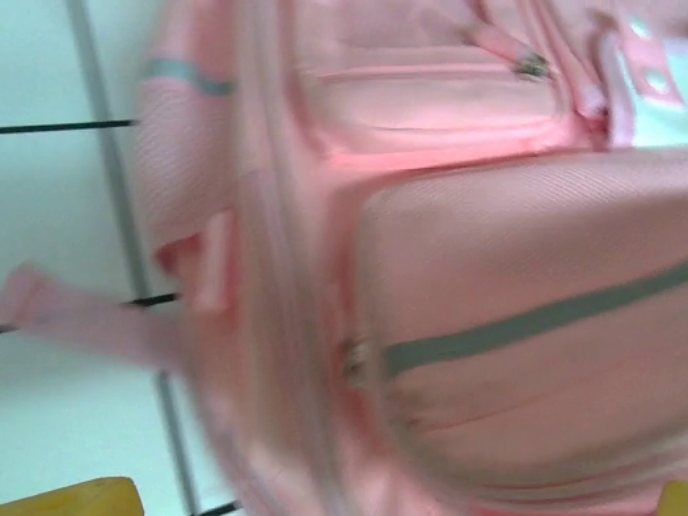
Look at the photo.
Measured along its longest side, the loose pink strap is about 79mm.
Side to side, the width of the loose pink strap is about 26mm.
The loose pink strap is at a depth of 227mm.
